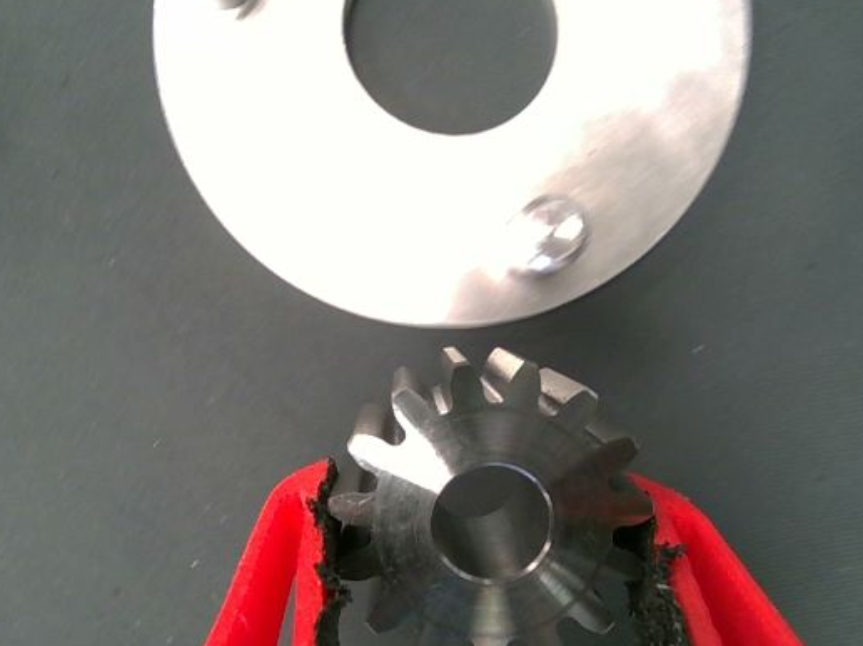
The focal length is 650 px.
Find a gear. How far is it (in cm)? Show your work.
Pixel: (486, 508)
Edge pixels: (357, 463), (628, 577)
Span in the image = √((628 − 357)² + (577 − 463)²) = 294 px
Real span ≈ 3.8 cm
Depth = focal length × real span ÷ span in the image = 650 × 3.8 ÷ 294 = 8.4 cm
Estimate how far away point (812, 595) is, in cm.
15.6
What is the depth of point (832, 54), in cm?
15.3
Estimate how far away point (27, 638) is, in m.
0.156
